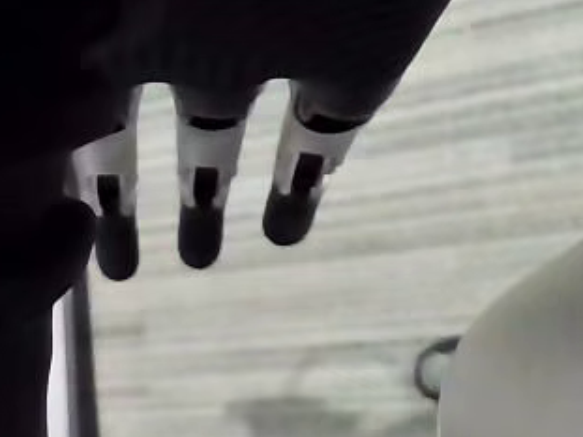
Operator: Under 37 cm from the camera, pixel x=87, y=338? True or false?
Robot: false
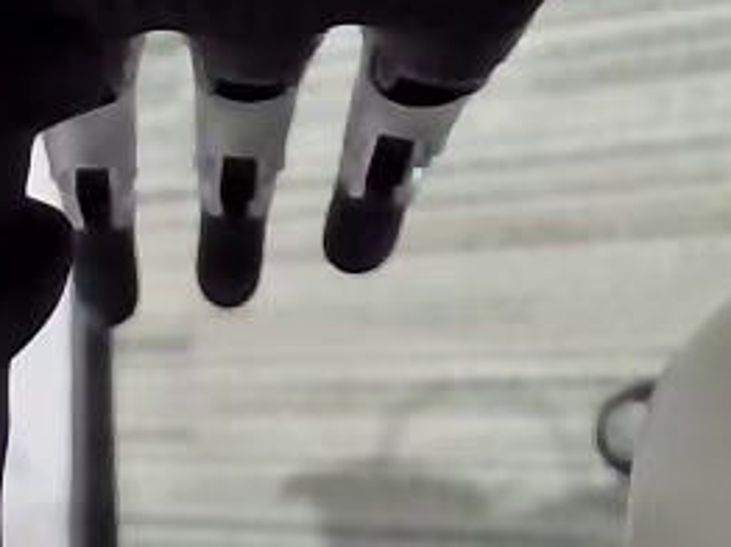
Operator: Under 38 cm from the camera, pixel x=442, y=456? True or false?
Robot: false
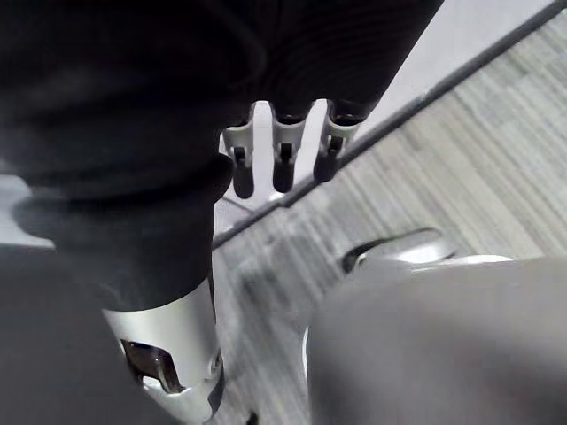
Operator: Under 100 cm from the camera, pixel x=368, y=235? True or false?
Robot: true
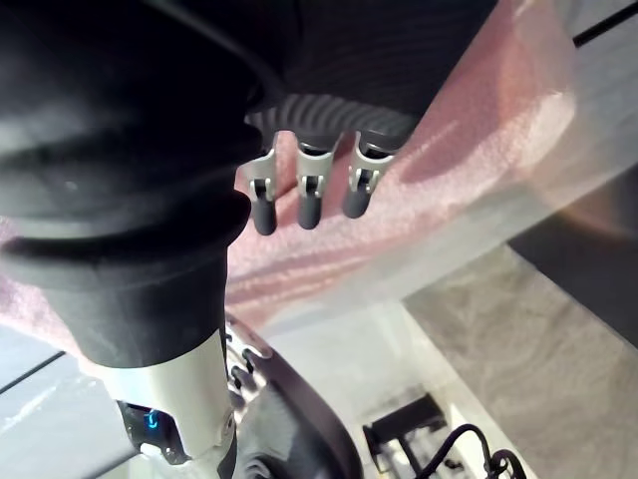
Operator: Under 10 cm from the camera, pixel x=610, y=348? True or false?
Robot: false
